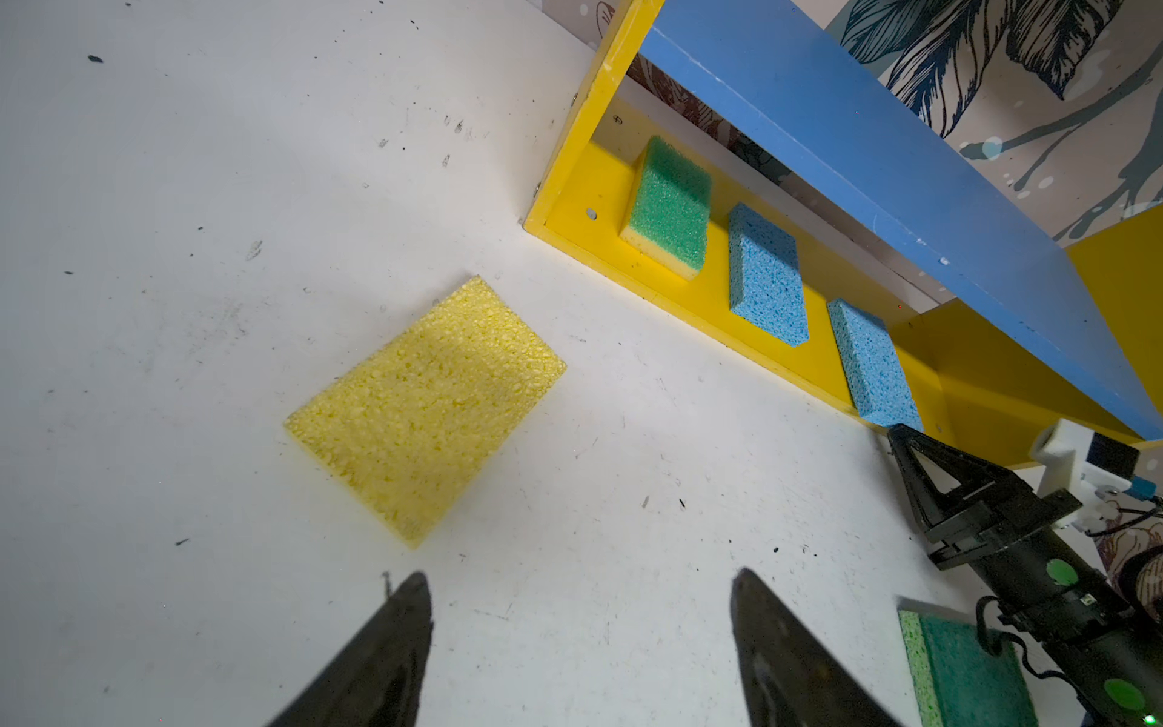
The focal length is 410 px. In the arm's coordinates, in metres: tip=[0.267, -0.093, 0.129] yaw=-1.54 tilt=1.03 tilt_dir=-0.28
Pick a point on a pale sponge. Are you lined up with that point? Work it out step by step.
Pale sponge: pixel (406, 428)
Going straight down, the gripper lands at: (455, 591)
Gap right in the image ≈ -0.035 m
Gap up in the image ≈ 0.063 m
Image right, in the arm's axes = (cos(yaw), sin(yaw)) = (cos(-1.54), sin(-1.54)) = (0.031, -1.000)
Image up, in the arm's axes = (-sin(yaw), cos(yaw)) = (1.000, 0.031)
Move = gap right × image right + gap up × image up = -0.035 × (0.031, -1.000) + 0.063 × (1.000, 0.031) = (0.062, 0.037) m
Target = tip + move = (0.267, -0.093) + (0.062, 0.037) = (0.329, -0.056) m
Distance to move = √(0.062² + 0.037²) = 0.072 m
Lined up (within 0.02 m)? 0.072 ≥ 0.02, so no
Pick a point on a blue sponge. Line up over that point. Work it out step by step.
Blue sponge: pixel (765, 258)
Going straight down, the gripper lands at: (455, 591)
Gap right in the image ≈ 0.240 m
Gap up in the image ≈ 0.250 m
Image right, in the arm's axes = (cos(yaw), sin(yaw)) = (cos(-1.54), sin(-1.54)) = (0.031, -1.000)
Image up, in the arm's axes = (-sin(yaw), cos(yaw)) = (1.000, 0.031)
Move = gap right × image right + gap up × image up = 0.240 × (0.031, -1.000) + 0.250 × (1.000, 0.031) = (0.257, -0.232) m
Target = tip + move = (0.267, -0.093) + (0.257, -0.232) = (0.524, -0.325) m
Distance to move = √(0.257² + (-0.232)²) = 0.346 m
Already lined up (within 0.02 m)? 0.346 ≥ 0.02, so no
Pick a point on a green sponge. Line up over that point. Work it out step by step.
Green sponge: pixel (668, 215)
Going straight down, the gripper lands at: (455, 591)
Gap right in the image ≈ 0.126 m
Gap up in the image ≈ 0.245 m
Image right, in the arm's axes = (cos(yaw), sin(yaw)) = (cos(-1.54), sin(-1.54)) = (0.031, -1.000)
Image up, in the arm's axes = (-sin(yaw), cos(yaw)) = (1.000, 0.031)
Move = gap right × image right + gap up × image up = 0.126 × (0.031, -1.000) + 0.245 × (1.000, 0.031) = (0.249, -0.118) m
Target = tip + move = (0.267, -0.093) + (0.249, -0.118) = (0.516, -0.211) m
Distance to move = √(0.249² + (-0.118)²) = 0.276 m
Already lined up (within 0.02 m)? 0.276 ≥ 0.02, so no
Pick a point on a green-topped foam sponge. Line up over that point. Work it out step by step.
Green-topped foam sponge: pixel (971, 685)
Going straight down, the gripper lands at: (455, 591)
Gap right in the image ≈ 0.373 m
Gap up in the image ≈ -0.060 m
Image right, in the arm's axes = (cos(yaw), sin(yaw)) = (cos(-1.54), sin(-1.54)) = (0.031, -1.000)
Image up, in the arm's axes = (-sin(yaw), cos(yaw)) = (1.000, 0.031)
Move = gap right × image right + gap up × image up = 0.373 × (0.031, -1.000) + (-0.060) × (1.000, 0.031) = (-0.048, -0.375) m
Target = tip + move = (0.267, -0.093) + (-0.048, -0.375) = (0.219, -0.468) m
Distance to move = √((-0.048)² + (-0.375)²) = 0.378 m
Already lined up (within 0.02 m)? 0.378 ≥ 0.02, so no
